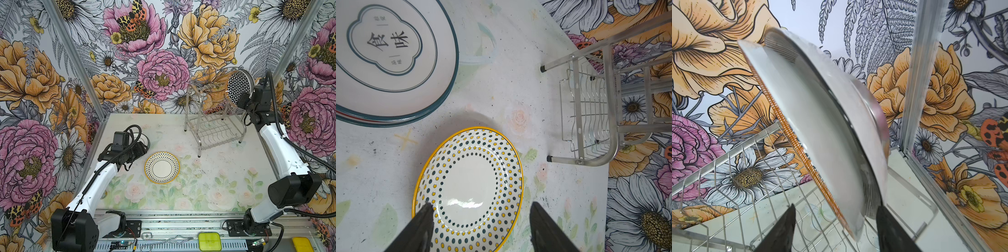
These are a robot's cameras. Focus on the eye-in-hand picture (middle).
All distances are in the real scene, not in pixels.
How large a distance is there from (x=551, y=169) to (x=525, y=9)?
40.1 centimetres

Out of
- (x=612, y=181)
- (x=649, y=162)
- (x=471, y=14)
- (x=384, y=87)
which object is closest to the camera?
(x=384, y=87)

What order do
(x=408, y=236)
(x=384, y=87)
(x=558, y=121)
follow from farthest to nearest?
1. (x=558, y=121)
2. (x=384, y=87)
3. (x=408, y=236)

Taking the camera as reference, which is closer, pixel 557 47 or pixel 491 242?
pixel 491 242

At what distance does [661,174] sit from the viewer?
672 millimetres

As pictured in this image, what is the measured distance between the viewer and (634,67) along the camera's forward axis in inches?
23.37

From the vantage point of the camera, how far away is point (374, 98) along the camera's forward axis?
15.4cm

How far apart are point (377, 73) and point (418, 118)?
0.217 ft

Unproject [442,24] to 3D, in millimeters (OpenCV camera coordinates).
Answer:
(-88, -133, 206)

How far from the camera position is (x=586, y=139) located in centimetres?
59.5

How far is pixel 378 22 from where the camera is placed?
16.1 cm

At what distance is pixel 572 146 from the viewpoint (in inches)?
20.77

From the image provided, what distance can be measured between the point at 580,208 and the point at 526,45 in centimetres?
50.4

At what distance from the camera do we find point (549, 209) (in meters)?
0.430

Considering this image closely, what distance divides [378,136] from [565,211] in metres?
0.512

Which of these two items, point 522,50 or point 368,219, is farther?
point 522,50

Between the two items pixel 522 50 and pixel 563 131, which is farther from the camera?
pixel 563 131

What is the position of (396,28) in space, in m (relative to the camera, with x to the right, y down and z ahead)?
(-0.135, -0.114, 0.174)

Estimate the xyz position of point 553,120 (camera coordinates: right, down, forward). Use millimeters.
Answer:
(134, -15, 461)

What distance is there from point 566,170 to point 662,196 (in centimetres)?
43.3

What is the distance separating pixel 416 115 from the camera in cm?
17.6

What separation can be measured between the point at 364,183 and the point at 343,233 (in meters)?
0.054

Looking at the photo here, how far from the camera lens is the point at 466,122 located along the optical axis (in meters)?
0.277
